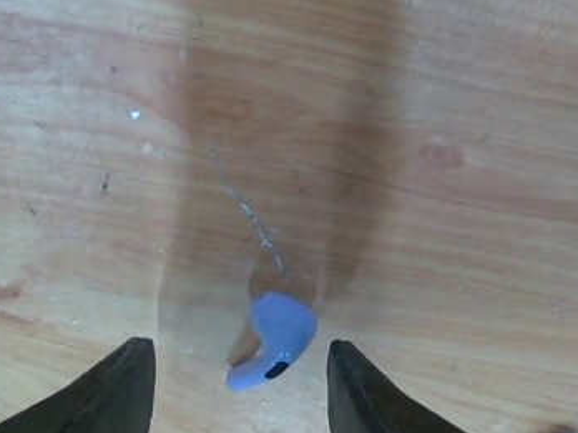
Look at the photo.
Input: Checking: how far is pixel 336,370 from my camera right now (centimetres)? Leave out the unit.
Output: 13.5
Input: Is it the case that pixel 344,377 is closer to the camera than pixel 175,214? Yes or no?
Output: yes
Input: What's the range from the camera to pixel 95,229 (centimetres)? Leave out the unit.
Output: 14.4
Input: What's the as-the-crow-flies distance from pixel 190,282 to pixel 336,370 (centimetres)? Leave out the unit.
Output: 4.1
